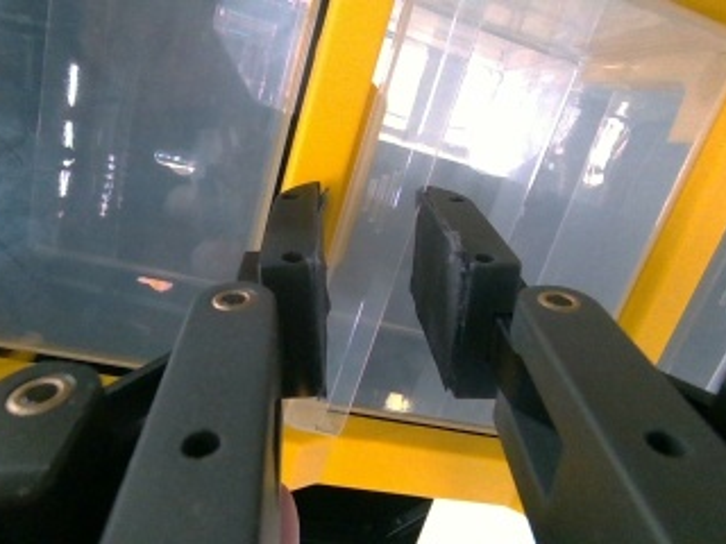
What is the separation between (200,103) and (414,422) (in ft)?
0.30

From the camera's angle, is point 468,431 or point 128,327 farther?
point 468,431

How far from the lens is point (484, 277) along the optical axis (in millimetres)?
82

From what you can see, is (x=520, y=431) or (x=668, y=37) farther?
(x=668, y=37)

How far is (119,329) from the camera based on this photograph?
107mm

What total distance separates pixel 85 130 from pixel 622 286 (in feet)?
0.43

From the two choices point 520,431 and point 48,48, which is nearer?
point 520,431

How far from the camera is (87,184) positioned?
0.353ft

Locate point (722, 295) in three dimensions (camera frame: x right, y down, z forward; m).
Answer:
(0.092, 0.006, 0.130)

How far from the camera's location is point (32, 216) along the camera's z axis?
0.347 feet

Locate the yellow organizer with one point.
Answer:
(341, 103)

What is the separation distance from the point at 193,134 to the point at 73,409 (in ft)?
0.24

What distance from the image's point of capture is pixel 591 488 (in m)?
0.06

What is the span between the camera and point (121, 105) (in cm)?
10.6

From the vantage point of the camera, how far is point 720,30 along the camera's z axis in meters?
0.12

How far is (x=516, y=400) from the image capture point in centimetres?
8.0

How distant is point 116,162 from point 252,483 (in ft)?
0.29

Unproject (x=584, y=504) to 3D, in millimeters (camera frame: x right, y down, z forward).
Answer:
(25, 27, 57)
